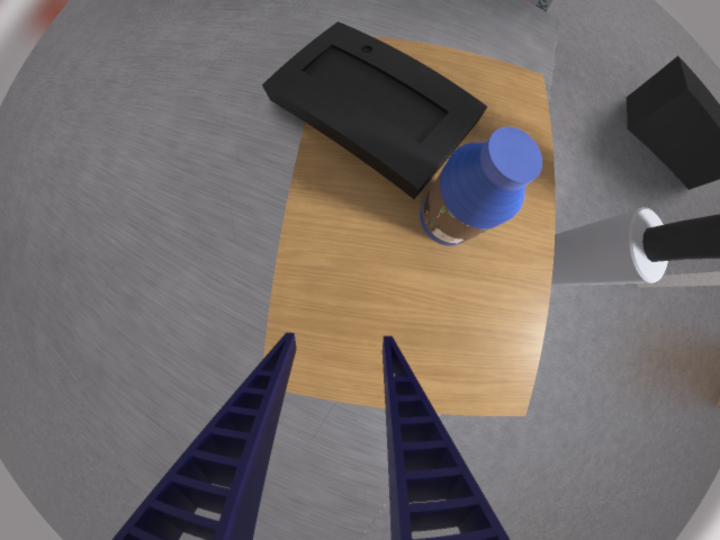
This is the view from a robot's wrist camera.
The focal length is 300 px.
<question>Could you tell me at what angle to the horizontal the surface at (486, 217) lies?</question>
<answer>65 degrees.</answer>
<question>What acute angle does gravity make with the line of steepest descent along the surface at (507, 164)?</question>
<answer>90 degrees.</answer>
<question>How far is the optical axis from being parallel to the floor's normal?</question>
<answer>4 degrees.</answer>
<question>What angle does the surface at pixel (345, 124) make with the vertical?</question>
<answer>90 degrees.</answer>
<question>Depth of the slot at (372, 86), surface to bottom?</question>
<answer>0.2 in.</answer>
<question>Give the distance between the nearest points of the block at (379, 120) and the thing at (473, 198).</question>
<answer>0.3 in.</answer>
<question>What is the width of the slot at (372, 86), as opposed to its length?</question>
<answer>1.8 in.</answer>
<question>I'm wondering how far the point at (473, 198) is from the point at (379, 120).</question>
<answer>5.2 in.</answer>
